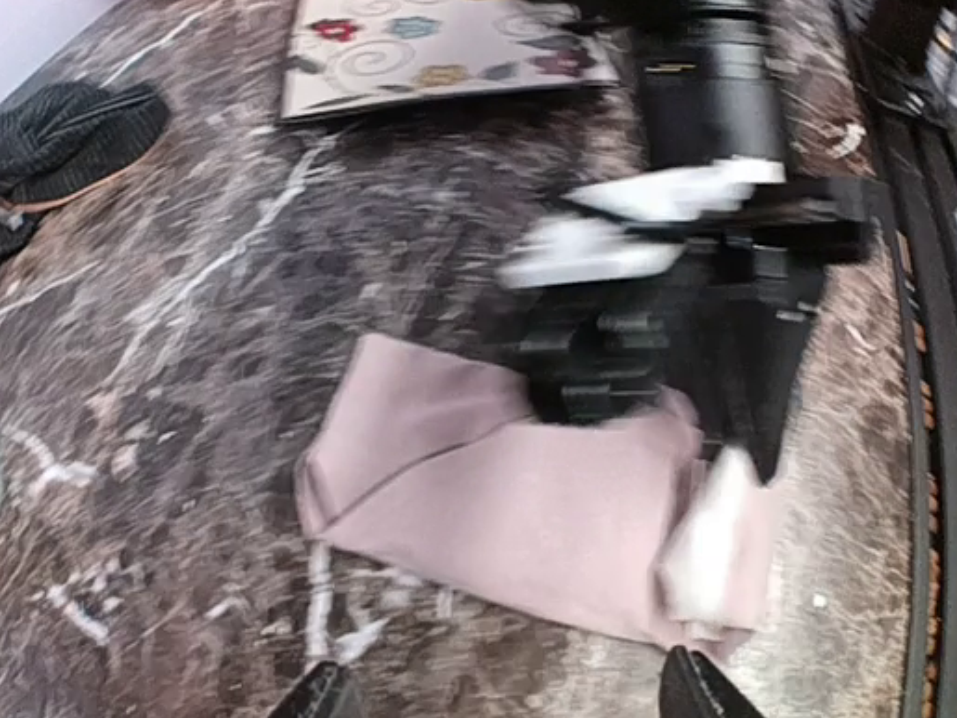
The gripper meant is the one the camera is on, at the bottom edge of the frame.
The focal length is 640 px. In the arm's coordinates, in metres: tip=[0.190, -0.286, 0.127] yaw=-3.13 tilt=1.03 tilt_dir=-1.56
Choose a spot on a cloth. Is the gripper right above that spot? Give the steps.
Cloth: at (432, 473)
Going straight down, the gripper lands at: (511, 716)
Offset right in the image: about -0.029 m
Offset up in the image: about 0.090 m
Image right, in the arm's axes = (cos(yaw), sin(yaw)) = (cos(-3.13), sin(-3.13)) = (-1.000, -0.012)
Image up, in the arm's axes = (-sin(yaw), cos(yaw)) = (0.012, -1.000)
Move = offset right * image right + offset up * image up = -0.029 * (-1.000, -0.012) + 0.090 * (0.012, -1.000) = (0.030, -0.090) m
Target = tip + move = (0.190, -0.286) + (0.030, -0.090) = (0.220, -0.376) m
Length of the move = sqrt(0.030^2 + (-0.090)^2) = 0.095 m
Lined up (within 0.02 m)? 0.095 >= 0.02, so no
